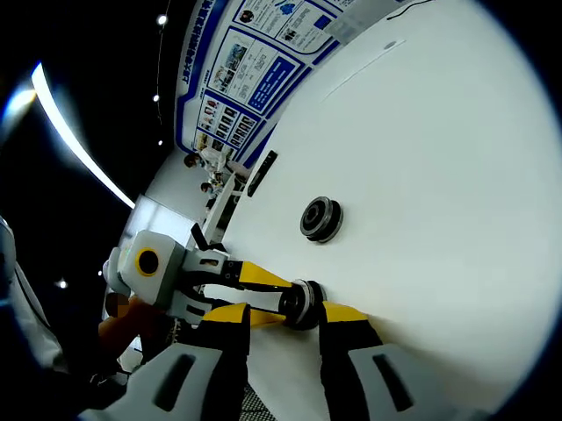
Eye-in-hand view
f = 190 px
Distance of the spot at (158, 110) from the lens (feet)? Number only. 8
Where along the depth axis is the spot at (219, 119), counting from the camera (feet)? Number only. 9
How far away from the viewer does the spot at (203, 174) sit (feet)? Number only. 14
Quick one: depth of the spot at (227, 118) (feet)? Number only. 9
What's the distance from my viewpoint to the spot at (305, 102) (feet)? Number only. 2
